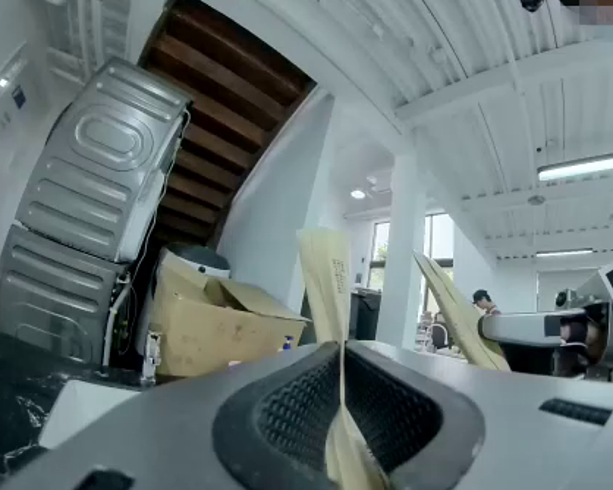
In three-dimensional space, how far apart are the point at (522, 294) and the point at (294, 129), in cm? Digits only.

610

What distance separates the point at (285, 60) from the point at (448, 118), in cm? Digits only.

150

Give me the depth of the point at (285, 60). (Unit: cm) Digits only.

142

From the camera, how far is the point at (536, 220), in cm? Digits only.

250

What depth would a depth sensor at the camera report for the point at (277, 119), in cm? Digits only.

169

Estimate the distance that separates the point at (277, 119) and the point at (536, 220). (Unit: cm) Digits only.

410

